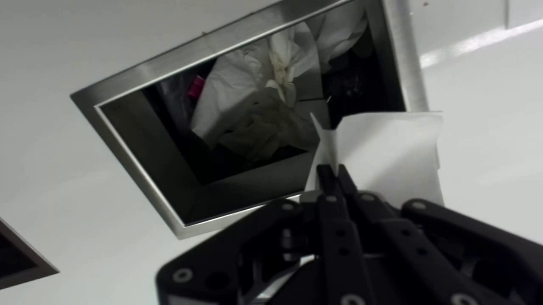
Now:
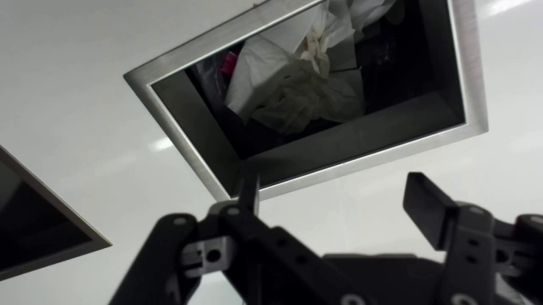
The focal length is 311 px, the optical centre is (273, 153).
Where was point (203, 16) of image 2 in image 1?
[153, 43]
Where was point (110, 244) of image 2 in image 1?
[57, 271]
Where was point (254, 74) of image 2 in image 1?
[221, 99]
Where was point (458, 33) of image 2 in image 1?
[403, 72]
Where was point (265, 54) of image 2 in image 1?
[234, 79]
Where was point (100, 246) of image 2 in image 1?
[47, 273]
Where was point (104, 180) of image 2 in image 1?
[50, 204]
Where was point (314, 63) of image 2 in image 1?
[280, 92]
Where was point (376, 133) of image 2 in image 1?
hidden
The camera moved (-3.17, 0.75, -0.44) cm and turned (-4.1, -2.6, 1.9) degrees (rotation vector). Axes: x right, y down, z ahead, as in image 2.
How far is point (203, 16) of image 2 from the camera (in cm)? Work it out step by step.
Match in image 1: (153, 43)
Lens distortion: small
With the camera's turn undone = (153, 43) rotated by (4.1, 2.6, -1.9) degrees = (162, 23)
Parallax in x = 162 - 203 = -41 px
Pixels from centre = 162 - 273 = -111 px
Depth = (focal length * move right - pixels from centre * move ahead) / parallax = (311 * (-3.17) - (-111) * (-0.44)) / (-41) = (-985.87 - 48.84) / (-41) = -1034.71 / (-41) = 25.2 cm
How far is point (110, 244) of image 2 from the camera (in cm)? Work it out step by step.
Match in image 1: (57, 271)
Lens distortion: small
With the camera's turn undone = (57, 271) rotated by (4.1, 2.6, -1.9) degrees = (86, 250)
Parallax in x = 86 - 110 = -24 px
Pixels from centre = 86 - 273 = -187 px
Depth = (focal length * move right - pixels from centre * move ahead) / parallax = (311 * (-3.17) - (-187) * (-0.44)) / (-24) = (-985.87 - 82.28) / (-24) = -1068.15 / (-24) = 44.5 cm
